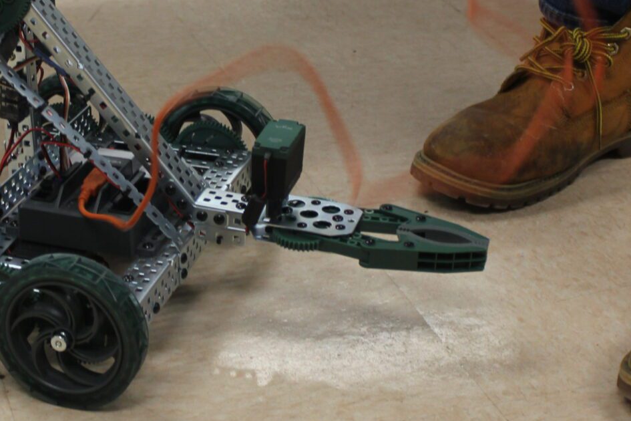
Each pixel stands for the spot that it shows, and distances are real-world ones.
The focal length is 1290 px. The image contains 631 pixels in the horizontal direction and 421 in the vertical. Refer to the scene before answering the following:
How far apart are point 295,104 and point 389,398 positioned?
0.63m

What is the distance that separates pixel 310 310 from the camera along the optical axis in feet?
4.07

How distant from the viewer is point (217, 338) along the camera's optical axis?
119 cm

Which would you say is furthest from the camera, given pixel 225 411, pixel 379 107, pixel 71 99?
pixel 379 107

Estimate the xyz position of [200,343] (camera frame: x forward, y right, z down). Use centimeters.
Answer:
(118, -10, 12)

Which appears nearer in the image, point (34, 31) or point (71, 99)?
point (34, 31)

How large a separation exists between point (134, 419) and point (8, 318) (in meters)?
0.13

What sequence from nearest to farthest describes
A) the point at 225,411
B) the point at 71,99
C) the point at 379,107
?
the point at 225,411 < the point at 71,99 < the point at 379,107

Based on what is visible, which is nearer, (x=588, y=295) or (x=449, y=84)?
(x=588, y=295)

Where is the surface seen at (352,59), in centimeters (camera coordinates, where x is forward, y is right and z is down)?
(179, 5, -21)

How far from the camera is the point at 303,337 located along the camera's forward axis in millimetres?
1198

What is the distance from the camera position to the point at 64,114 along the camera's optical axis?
1284 millimetres

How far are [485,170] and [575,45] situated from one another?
184 mm

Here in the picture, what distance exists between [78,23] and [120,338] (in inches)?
37.6

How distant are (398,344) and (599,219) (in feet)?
1.13

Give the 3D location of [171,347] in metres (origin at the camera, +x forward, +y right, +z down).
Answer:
(1.17, -0.13, 0.12)

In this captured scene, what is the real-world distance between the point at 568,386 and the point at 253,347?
28 centimetres

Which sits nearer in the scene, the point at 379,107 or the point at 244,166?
the point at 244,166

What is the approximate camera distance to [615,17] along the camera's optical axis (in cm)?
148

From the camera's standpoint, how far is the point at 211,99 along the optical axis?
1.36 m

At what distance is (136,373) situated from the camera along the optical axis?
1.07 m

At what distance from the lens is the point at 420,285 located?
1288 mm

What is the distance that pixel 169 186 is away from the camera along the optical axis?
3.87 ft
